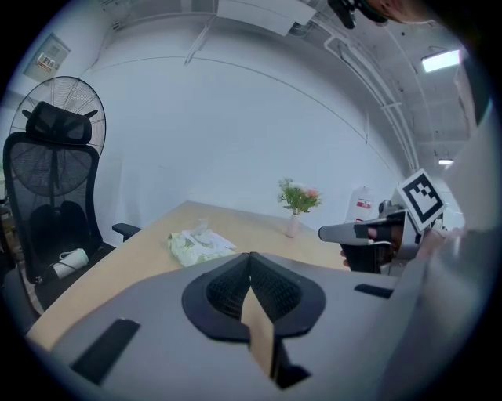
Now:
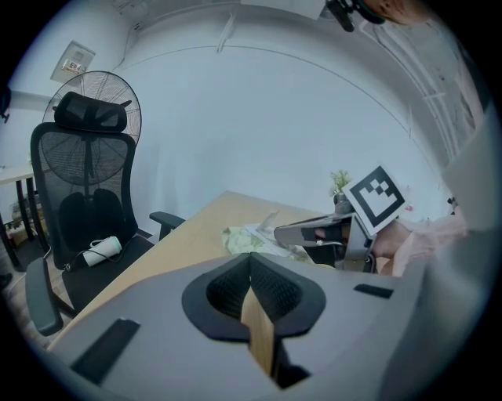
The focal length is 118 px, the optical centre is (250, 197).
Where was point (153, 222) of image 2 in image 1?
[116, 234]
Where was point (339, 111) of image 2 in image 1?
[295, 123]
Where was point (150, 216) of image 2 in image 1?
[113, 228]
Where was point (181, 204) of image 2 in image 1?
[143, 215]
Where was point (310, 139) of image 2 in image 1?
[265, 150]
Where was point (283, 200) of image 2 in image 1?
[242, 207]
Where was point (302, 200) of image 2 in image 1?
[260, 206]
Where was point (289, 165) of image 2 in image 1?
[246, 175]
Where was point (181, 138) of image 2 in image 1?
[143, 148]
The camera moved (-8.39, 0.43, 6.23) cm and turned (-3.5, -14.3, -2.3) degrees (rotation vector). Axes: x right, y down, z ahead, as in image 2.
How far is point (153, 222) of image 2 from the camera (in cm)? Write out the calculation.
Same point in image 1: (116, 234)
Lens distortion: too large to triangulate
Depth ≈ 96.7 cm
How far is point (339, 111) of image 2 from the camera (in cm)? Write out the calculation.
Same point in image 1: (295, 123)
Lens distortion: too large to triangulate
Depth ≈ 74.0 cm
